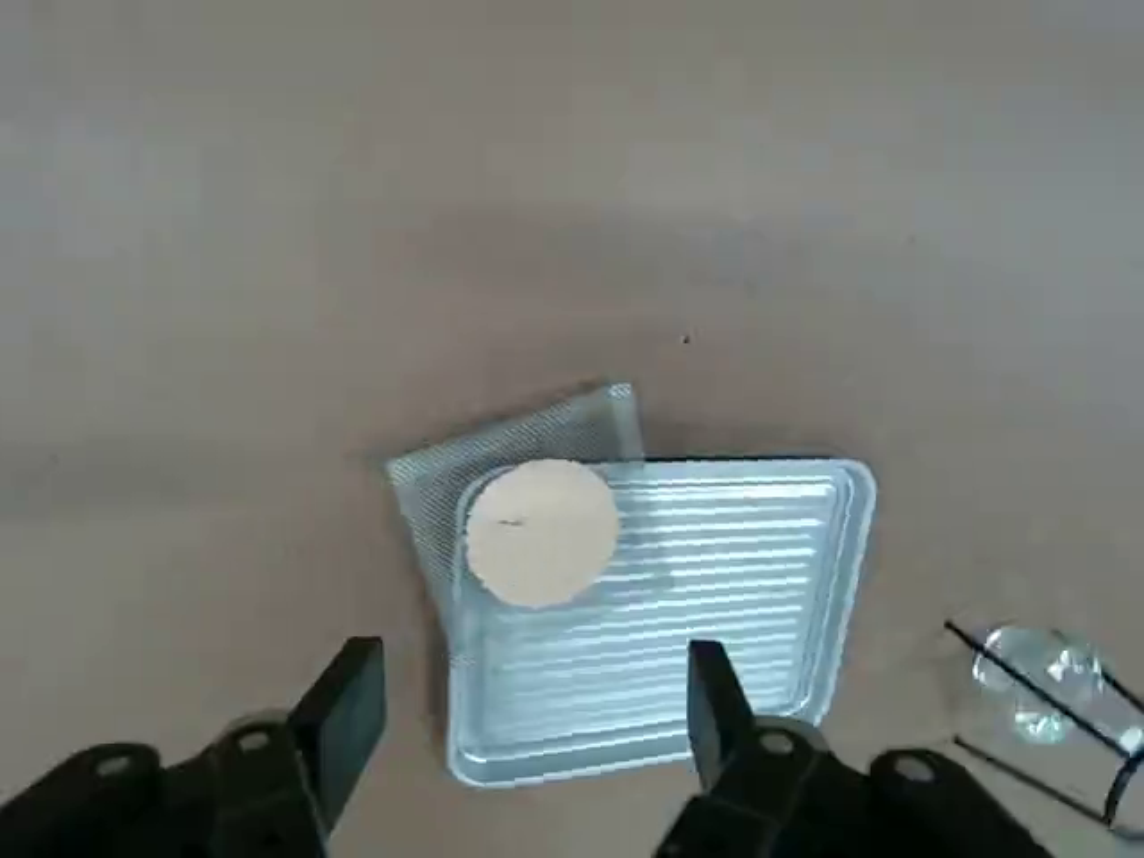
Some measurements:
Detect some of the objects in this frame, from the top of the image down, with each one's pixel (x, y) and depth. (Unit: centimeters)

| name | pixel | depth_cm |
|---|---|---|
| gray mesh sheet | [601, 424] | 37.2 |
| beige round disc | [540, 533] | 36.5 |
| clear plastic tray | [762, 558] | 42.7 |

